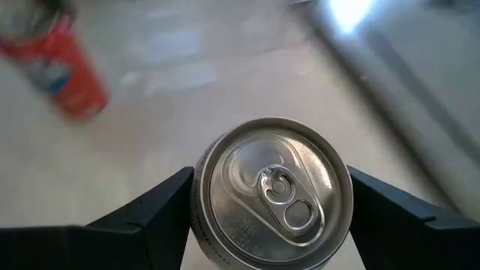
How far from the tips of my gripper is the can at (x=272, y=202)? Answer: 0.027 m
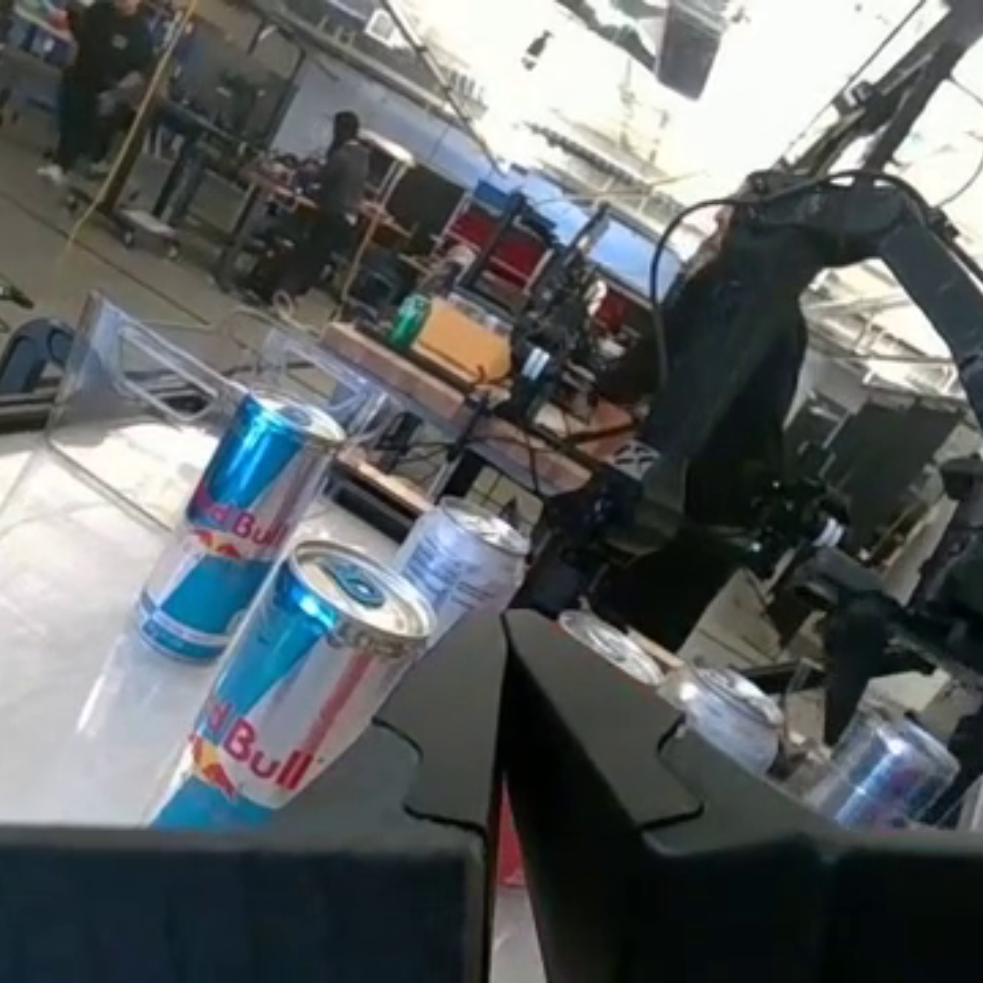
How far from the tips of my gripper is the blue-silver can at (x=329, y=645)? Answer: 0.161 m
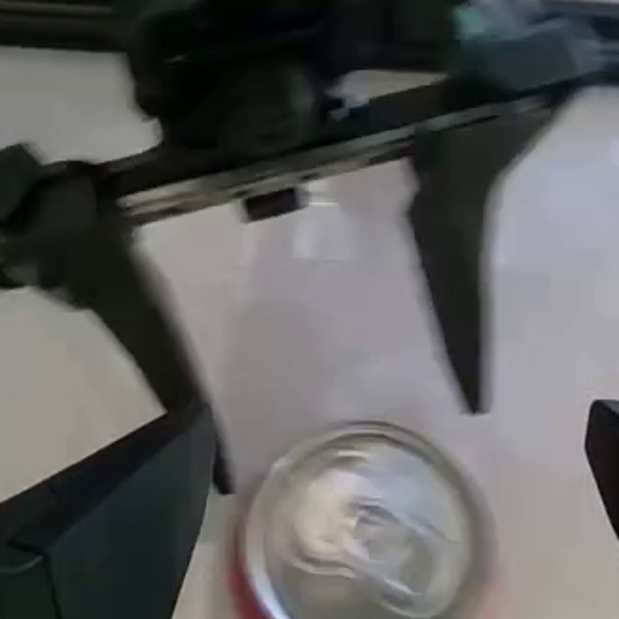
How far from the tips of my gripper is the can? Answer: 0.160 m
